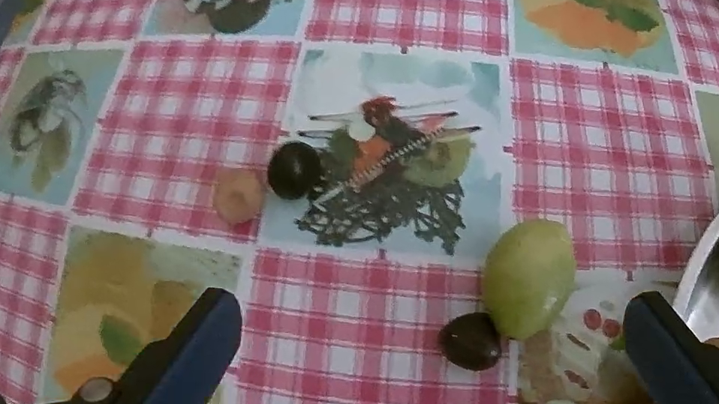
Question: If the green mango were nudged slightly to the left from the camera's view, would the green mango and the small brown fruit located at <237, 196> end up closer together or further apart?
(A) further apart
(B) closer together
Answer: B

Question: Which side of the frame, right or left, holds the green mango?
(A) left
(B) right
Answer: B

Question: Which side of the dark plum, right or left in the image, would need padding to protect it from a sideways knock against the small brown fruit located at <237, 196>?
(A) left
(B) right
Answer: A

